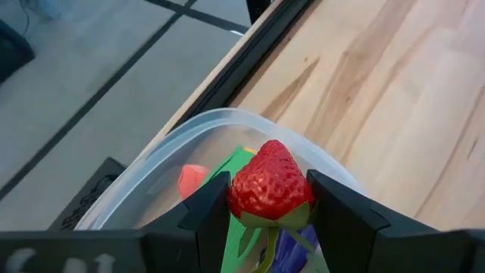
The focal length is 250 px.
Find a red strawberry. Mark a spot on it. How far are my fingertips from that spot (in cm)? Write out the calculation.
Where the fingertips would meet: at (267, 182), depth ≈ 11.0 cm
Red strawberry: at (270, 189), depth ≈ 8.2 cm
Forward = object depth − fingertip depth = 8.2 − 11.0 = -2.8 cm
Right of the fingertips ≈ -0.2 cm
Down from the fingertips ≈ -0.2 cm
Total distance = √(forward² + right² + down²) = √((-2.8)² + (-0.2)² + (-0.2)²) = 2.8 cm
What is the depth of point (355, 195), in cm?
7.9
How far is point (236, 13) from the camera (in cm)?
161.6
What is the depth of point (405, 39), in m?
0.223
